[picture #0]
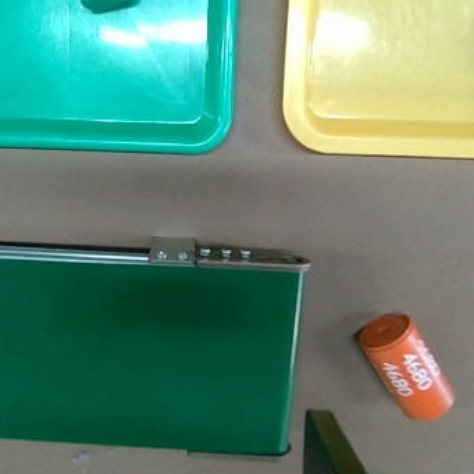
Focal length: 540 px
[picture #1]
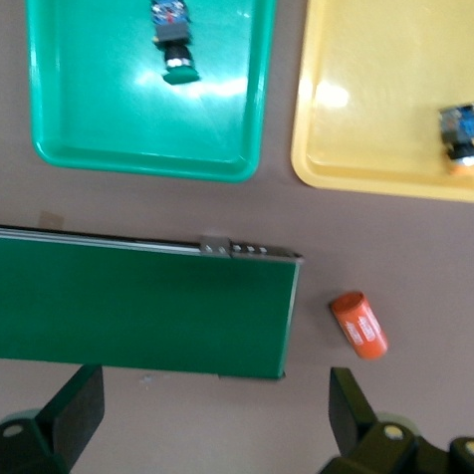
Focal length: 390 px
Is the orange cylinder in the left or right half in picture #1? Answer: right
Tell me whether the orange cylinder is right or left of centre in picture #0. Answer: right
